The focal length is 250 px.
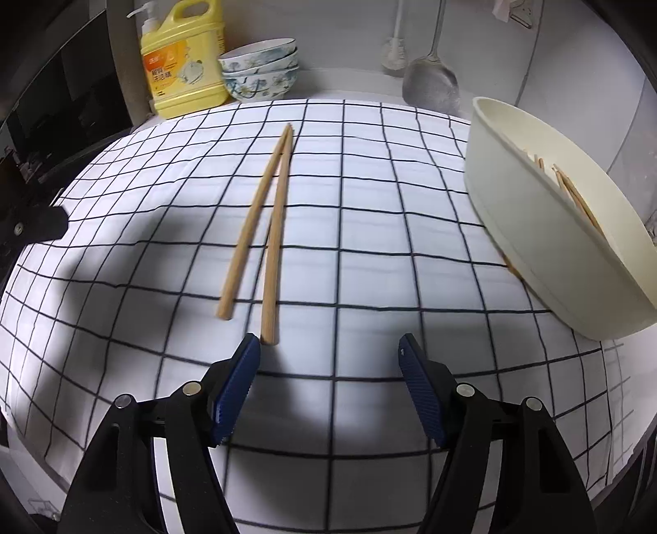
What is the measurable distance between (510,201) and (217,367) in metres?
0.184

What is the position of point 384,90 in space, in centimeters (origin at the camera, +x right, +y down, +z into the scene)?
(9.6, -33.5, 34.5)

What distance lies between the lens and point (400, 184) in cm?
19.6

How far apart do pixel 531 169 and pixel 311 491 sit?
0.648 ft

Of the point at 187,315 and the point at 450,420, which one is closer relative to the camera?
the point at 450,420

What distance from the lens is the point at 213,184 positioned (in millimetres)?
190

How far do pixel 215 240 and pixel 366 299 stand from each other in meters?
0.106

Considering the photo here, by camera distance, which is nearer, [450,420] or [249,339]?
[450,420]

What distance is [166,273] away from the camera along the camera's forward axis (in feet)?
0.463

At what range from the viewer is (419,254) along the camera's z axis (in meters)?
0.158

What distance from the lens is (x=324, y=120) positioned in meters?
0.257

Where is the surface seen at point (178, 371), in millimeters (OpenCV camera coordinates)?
(-80, 48, 110)

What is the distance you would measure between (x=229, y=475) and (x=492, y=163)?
236mm

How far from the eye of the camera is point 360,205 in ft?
0.589

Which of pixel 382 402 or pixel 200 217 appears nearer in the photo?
pixel 382 402

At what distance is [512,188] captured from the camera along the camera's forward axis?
0.120 m

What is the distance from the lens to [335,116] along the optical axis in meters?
0.259

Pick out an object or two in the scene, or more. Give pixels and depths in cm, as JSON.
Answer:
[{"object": "checked cloth", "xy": [369, 230], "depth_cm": 16.6}, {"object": "cream oval tray", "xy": [534, 230], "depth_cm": 11.5}]
